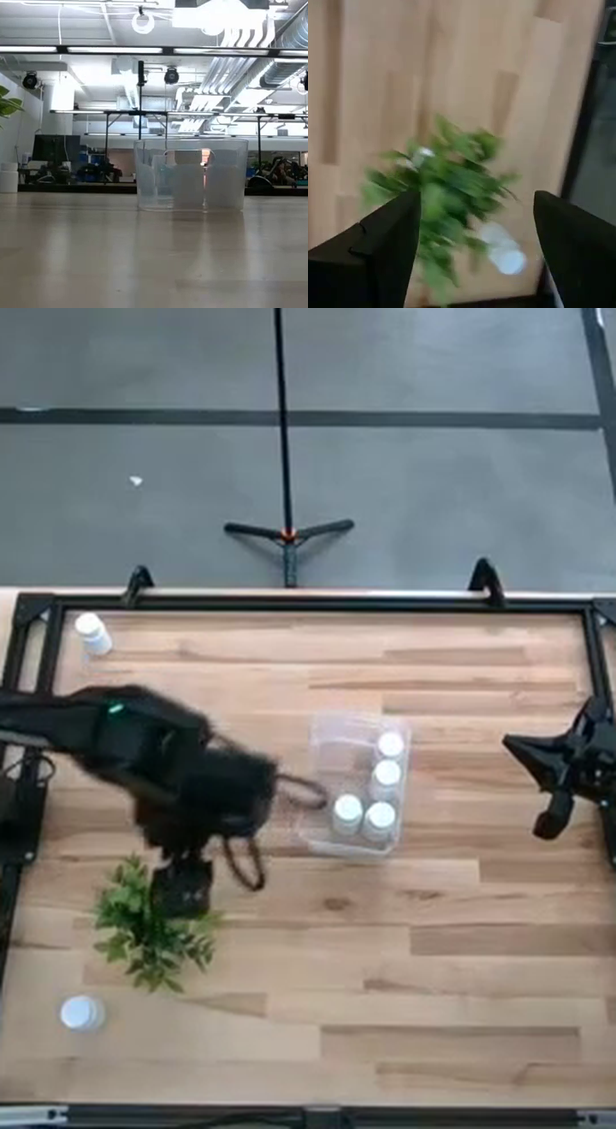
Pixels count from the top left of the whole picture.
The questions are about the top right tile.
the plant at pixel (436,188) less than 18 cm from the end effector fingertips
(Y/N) Y
